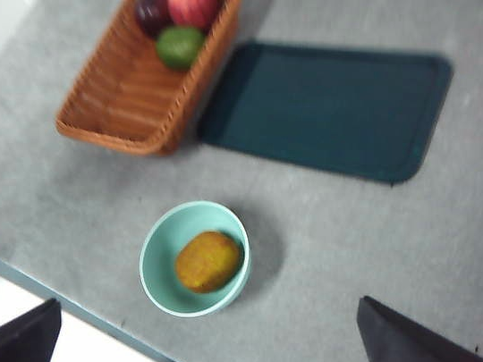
**Question:** Pulling the tray at <327, 107> toward the side edge of the photo it's farthest from: right or left? Return JSON.
**Answer:** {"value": "left"}

**Question:** Would the bowl at <162, 259> have to move leftward in the picture to reach its centre? Return JSON.
**Answer:** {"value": "no"}

